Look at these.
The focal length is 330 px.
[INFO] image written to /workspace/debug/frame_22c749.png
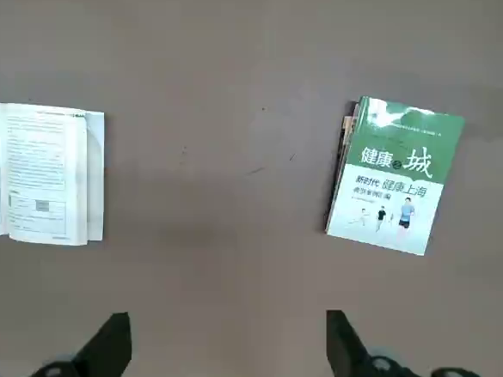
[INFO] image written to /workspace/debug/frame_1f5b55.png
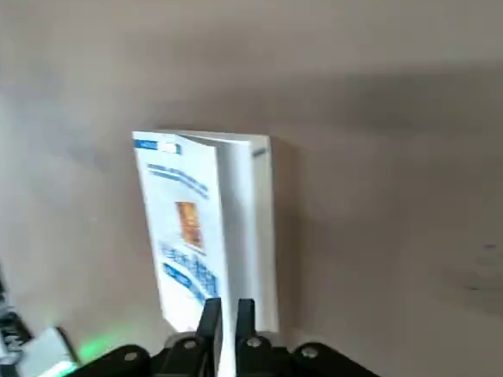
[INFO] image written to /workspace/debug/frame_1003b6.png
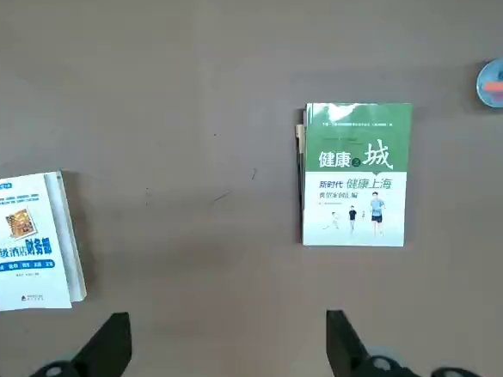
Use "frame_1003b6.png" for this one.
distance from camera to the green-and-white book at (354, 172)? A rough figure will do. Approximately 55 cm.
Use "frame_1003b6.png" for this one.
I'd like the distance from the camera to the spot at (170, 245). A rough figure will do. I'd estimate 61 cm.
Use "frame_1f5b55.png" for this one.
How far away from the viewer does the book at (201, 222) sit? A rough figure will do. About 28 cm from the camera.
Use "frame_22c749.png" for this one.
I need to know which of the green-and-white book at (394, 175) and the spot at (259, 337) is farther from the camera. I'd go with the spot at (259, 337).
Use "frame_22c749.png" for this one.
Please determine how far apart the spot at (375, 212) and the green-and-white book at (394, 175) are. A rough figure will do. Roughly 7 cm.
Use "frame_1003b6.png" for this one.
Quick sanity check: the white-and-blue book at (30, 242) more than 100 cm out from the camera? no
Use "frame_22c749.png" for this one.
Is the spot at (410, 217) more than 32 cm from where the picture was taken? yes
